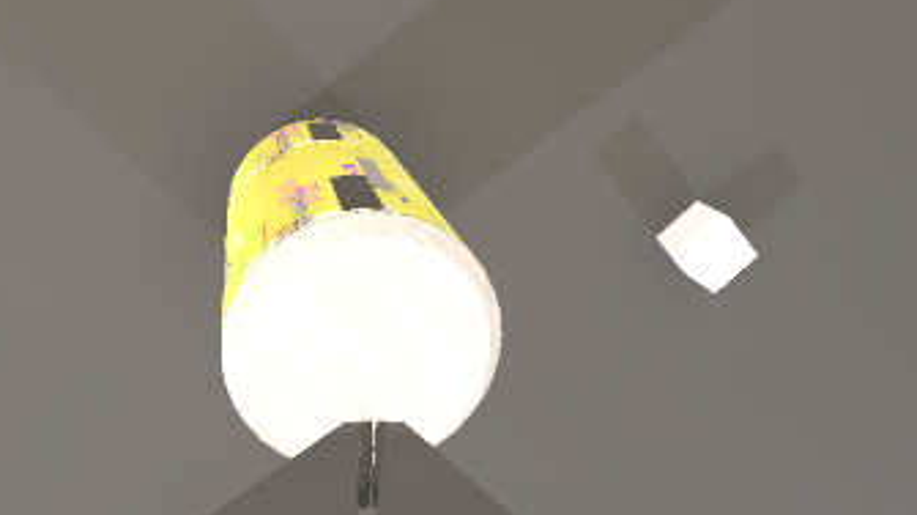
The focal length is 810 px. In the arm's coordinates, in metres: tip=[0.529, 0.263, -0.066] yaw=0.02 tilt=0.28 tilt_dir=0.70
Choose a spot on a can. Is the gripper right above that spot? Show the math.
Can: at (349, 294)
Spot straight below the gripper: (352, 351)
Offset right in the picture: about -0.001 m
Offset up in the picture: about 0.014 m
Picture right, in the arm's axes = (cos(yaw), sin(yaw)) = (cos(0.02), sin(0.02)) = (1.000, 0.020)
Picture up, in the arm's axes = (-sin(yaw), cos(yaw)) = (-0.020, 1.000)
Move = offset right * picture right + offset up * picture up = -0.001 * (1.000, 0.020) + 0.014 * (-0.020, 1.000) = (-0.001, 0.014) m
New position = tip + move = (0.529, 0.263) + (-0.001, 0.014) = (0.528, 0.277) m
Length of the move = sqrt((-0.001)^2 + 0.014^2) = 0.014 m
Lined up (within 0.02 m)? 0.014 < 0.02, so yes
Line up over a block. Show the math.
Block: at (707, 245)
Spot straight below the gripper: (352, 351)
Offset right in the picture: about 0.150 m
Offset up in the picture: about -0.022 m (measured in the arm's xy plane; from this camera angle, the point appears above the landing spot)
Picture right, in the arm's axes = (cos(yaw), sin(yaw)) = (cos(0.02), sin(0.02)) = (1.000, 0.020)
Picture up, in the arm's axes = (-sin(yaw), cos(yaw)) = (-0.020, 1.000)
Move = offset right * picture right + offset up * picture up = 0.150 * (1.000, 0.020) + (-0.022) * (-0.020, 1.000) = (0.150, -0.019) m
New position = tip + move = (0.529, 0.263) + (0.150, -0.019) = (0.679, 0.244) m
Length of the move = sqrt(0.150^2 + (-0.019)^2) = 0.151 m
Lined up already (within 0.02 m)? 0.151 >= 0.02, so no
